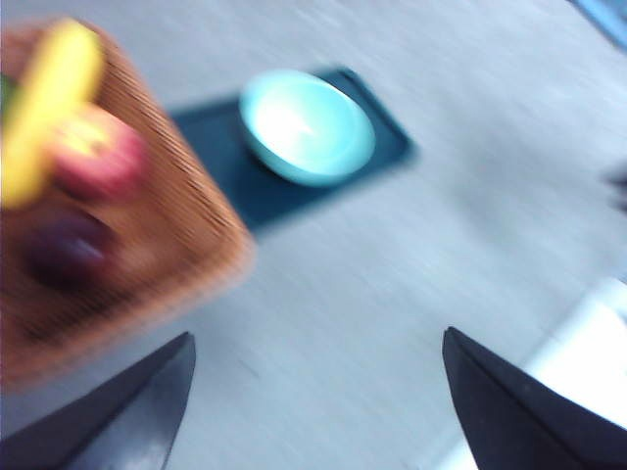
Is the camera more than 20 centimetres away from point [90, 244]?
yes
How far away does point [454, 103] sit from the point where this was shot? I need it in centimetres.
Depth: 61.5 centimetres.
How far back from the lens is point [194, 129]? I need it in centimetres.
I'd estimate 46.1 centimetres.
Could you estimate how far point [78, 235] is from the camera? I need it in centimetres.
Around 30.1 centimetres.
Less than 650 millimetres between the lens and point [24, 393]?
yes
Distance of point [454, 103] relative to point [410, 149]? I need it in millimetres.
Close to 129 millimetres.
